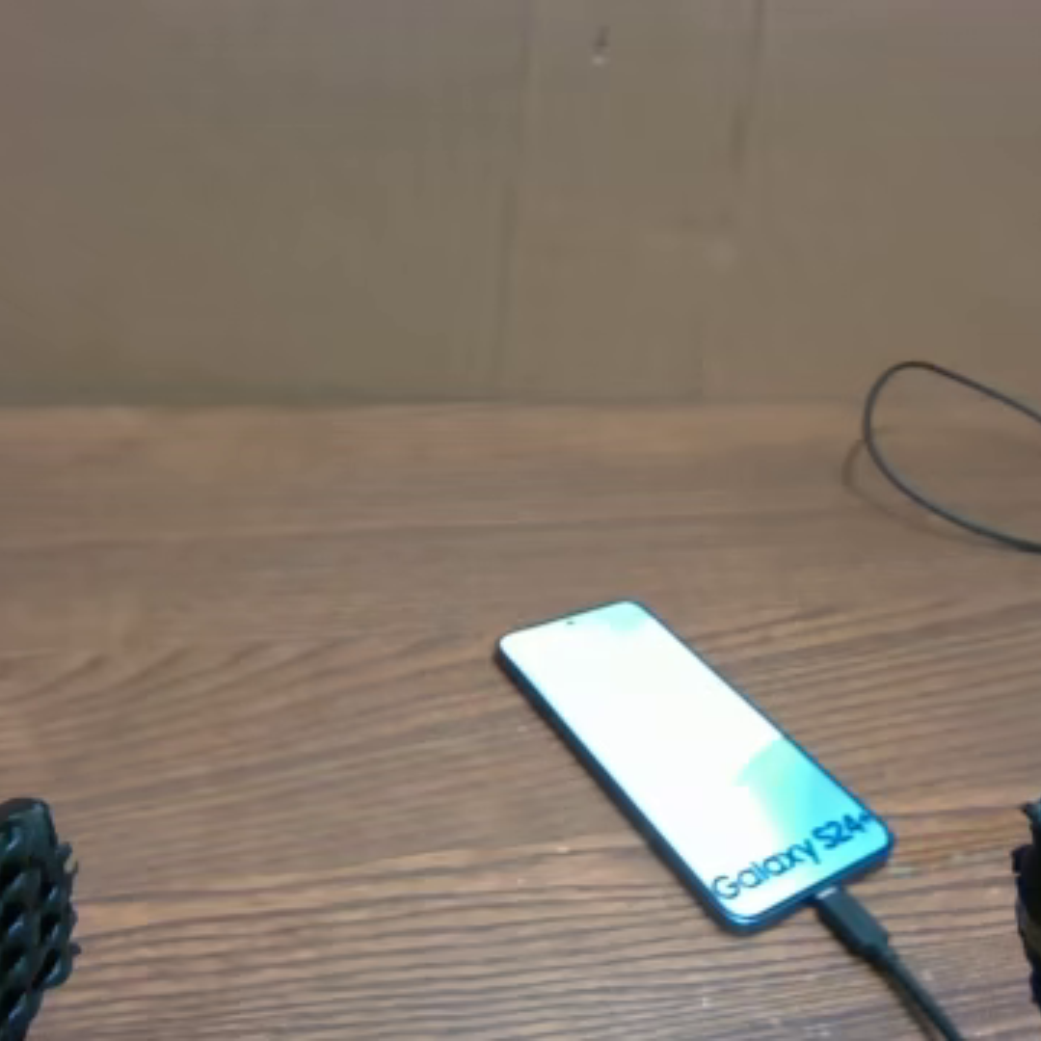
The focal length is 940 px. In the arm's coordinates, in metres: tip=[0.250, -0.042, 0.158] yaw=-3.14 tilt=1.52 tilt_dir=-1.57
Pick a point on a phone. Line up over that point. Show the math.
Phone: at (759, 825)
Where the gripper would land: below the image
Gap right in the image ≈ 0.097 m
Gap up in the image ≈ 0.161 m
Image right, in the arm's axes = (cos(yaw), sin(yaw)) = (cos(-3.14), sin(-3.14)) = (-1.000, -0.002)
Image up, in the arm's axes = (-sin(yaw), cos(yaw)) = (0.002, -1.000)
Move = gap right * image right + gap up * image up = 0.097 * (-1.000, -0.002) + 0.161 * (0.002, -1.000) = (-0.097, -0.161) m
Goal = tip + move = (0.250, -0.042) + (-0.097, -0.161) = (0.153, -0.203) m
Length of the move = sqrt((-0.097)^2 + (-0.161)^2) = 0.188 m
Already lined up (within 0.02 m)? 0.188 >= 0.02, so no
